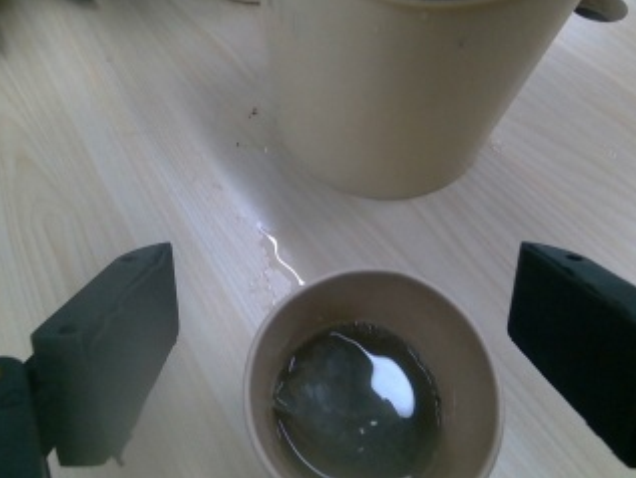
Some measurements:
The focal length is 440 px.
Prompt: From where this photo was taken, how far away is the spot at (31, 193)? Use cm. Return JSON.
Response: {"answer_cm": 24.9}

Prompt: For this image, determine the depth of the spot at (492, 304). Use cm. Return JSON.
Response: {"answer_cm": 22.7}

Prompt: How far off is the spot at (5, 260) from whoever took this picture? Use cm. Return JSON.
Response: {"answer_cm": 22.7}

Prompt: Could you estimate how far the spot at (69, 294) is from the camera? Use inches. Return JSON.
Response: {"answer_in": 8.6}

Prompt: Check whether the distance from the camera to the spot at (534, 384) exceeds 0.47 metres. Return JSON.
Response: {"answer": false}

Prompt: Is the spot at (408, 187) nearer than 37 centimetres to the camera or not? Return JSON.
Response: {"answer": true}

